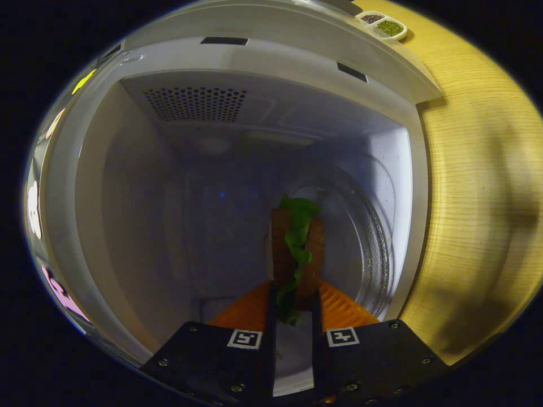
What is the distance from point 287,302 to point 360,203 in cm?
10.8

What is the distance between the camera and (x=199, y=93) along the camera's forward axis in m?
0.070

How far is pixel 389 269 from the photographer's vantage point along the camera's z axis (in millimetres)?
113

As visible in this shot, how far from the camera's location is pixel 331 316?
82 millimetres

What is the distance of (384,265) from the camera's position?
0.118 metres

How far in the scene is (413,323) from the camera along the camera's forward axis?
0.106 metres

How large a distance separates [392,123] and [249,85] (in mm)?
88

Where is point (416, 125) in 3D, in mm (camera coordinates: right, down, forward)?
(106, -69, 90)

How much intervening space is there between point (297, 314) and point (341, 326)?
0.051m

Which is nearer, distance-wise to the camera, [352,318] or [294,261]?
[352,318]

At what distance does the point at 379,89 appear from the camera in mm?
74

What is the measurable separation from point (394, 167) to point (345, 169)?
4.7 cm

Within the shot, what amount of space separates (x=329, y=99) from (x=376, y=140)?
65 mm

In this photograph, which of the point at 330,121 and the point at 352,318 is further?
the point at 330,121

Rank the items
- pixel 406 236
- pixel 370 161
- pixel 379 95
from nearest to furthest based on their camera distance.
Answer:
pixel 379 95 < pixel 406 236 < pixel 370 161

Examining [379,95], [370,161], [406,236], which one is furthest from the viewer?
[370,161]

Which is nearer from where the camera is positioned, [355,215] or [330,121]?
[330,121]

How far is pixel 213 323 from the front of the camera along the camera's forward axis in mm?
77

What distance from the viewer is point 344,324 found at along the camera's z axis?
0.235 feet

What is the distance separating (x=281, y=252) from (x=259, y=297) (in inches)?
1.60

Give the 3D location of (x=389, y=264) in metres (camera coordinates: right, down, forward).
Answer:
(0.093, 0.056, 0.113)

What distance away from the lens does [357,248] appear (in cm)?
14.1

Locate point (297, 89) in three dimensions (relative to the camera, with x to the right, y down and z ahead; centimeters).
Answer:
(1.0, -6.0, 6.7)
